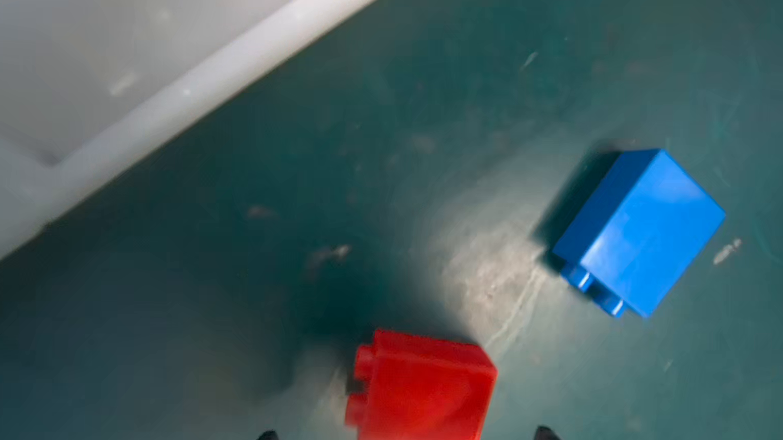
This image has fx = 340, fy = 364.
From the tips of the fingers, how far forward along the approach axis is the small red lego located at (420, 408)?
1.0 cm.
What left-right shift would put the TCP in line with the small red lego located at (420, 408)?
Right: 0.5 cm.
